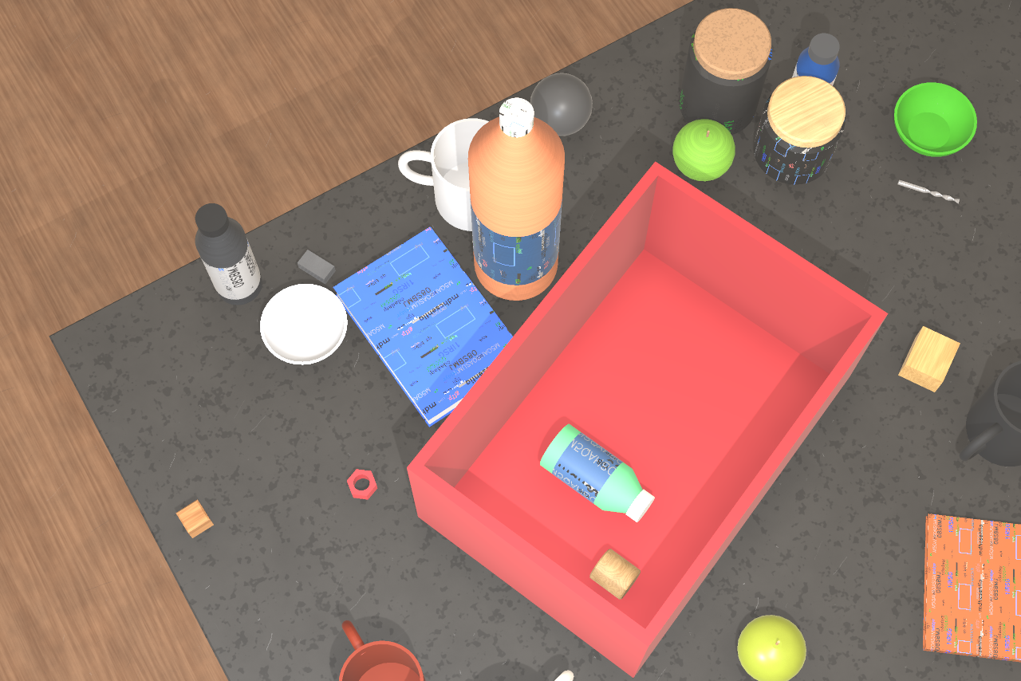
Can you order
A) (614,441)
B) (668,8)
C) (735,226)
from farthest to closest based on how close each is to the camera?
1. (668,8)
2. (614,441)
3. (735,226)

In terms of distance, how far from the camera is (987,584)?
145.2 cm

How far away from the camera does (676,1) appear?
259.9 cm

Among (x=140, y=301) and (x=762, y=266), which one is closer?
(x=762, y=266)

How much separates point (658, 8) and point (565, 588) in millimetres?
1523

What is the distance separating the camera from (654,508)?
148.8cm

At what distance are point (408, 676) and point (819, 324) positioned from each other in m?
0.519

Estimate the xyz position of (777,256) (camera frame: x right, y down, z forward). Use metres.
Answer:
(0.249, -0.078, 1.409)

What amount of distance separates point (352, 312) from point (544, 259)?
0.207 m

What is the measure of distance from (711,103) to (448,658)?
0.627m

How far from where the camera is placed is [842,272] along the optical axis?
5.193 feet

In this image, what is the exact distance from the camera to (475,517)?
1.313 meters

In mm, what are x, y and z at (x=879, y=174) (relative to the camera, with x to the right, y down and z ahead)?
(396, -179, 1625)

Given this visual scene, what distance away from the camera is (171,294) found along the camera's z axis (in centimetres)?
157.5

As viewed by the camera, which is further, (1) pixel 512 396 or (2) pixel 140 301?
(2) pixel 140 301

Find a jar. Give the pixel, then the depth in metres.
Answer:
(726, 68), 1.522 metres

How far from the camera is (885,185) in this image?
1.620 m

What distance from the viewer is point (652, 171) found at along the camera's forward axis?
4.709ft
